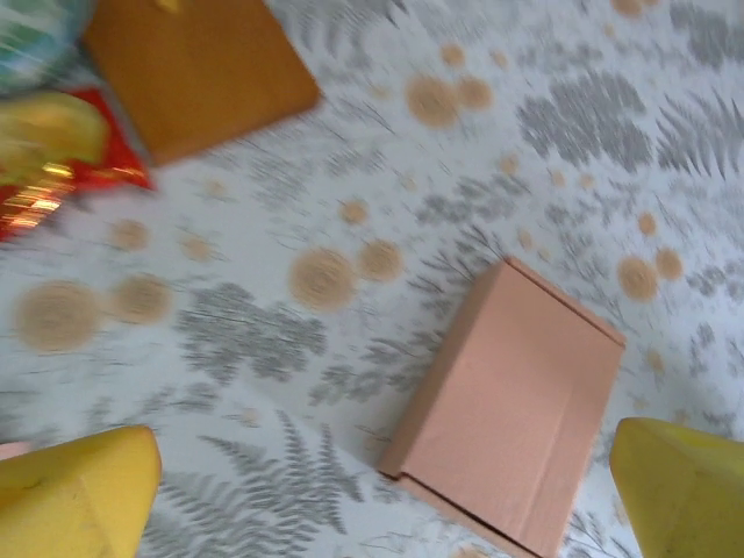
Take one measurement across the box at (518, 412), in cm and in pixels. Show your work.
Real span ≈ 15.3 cm
Edge pixels: (460, 522), (577, 301)
Apparent span = sqrt((577 - 460)^2 + (522 - 301)^2) = 250 px
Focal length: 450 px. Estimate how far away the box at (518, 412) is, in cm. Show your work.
Distance = focal length * real span / apparent span = 450 * 15.3 / 250 = 27.5 cm
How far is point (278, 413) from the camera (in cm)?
26.2
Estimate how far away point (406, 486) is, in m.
0.234
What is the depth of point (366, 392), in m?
0.280
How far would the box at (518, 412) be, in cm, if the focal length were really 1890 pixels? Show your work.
Distance = focal length * real span / apparent span = 1890 * 15.3 / 250 = 115.7 cm
